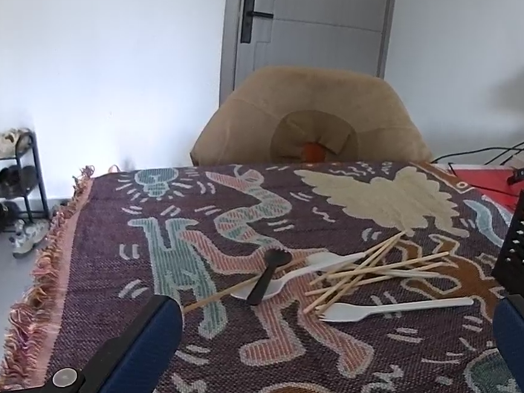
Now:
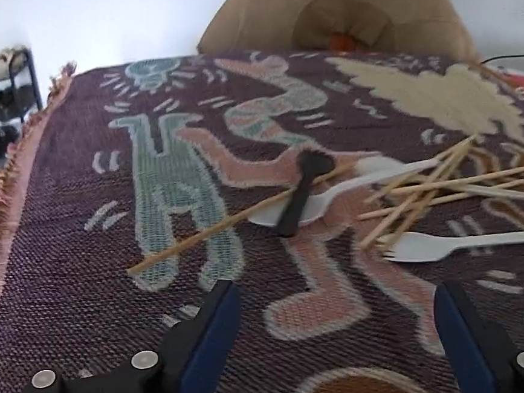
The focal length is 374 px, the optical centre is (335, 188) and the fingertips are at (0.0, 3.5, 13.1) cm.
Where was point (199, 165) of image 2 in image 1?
[197, 258]
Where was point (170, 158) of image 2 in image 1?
[176, 252]
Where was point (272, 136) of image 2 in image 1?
[248, 238]
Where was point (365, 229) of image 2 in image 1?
[308, 301]
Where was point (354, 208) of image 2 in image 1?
[301, 288]
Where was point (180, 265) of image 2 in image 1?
[185, 321]
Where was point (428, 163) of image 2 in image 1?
[361, 255]
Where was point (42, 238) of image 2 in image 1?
[87, 300]
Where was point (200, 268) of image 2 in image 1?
[199, 324]
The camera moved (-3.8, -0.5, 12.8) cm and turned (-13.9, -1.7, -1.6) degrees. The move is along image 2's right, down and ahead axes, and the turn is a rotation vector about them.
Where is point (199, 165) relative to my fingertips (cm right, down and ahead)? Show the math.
In image 1: (197, 258)
Lens distortion: too large to triangulate
Estimated depth ≈ 28.7 cm
Right of the camera ≈ -11.0 cm
Down from the camera ≈ -1.9 cm
From the fingertips = (right, down, depth) − fingertips = (-11.0, -1.9, 28.7) − (0.0, 3.5, 13.1) = (-11.0, -5.4, 15.6) cm
If I closed now, would that point be between the fingertips? no
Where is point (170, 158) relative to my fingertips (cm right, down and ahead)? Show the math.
In image 1: (176, 252)
Lens distortion: too large to triangulate
Estimated depth ≈ 28.9 cm
Right of the camera ≈ -13.7 cm
Down from the camera ≈ -2.5 cm
From the fingertips = (right, down, depth) − fingertips = (-13.7, -2.5, 28.9) − (0.0, 3.5, 13.1) = (-13.7, -6.0, 15.8) cm
If I closed now, would that point be between the fingertips? no
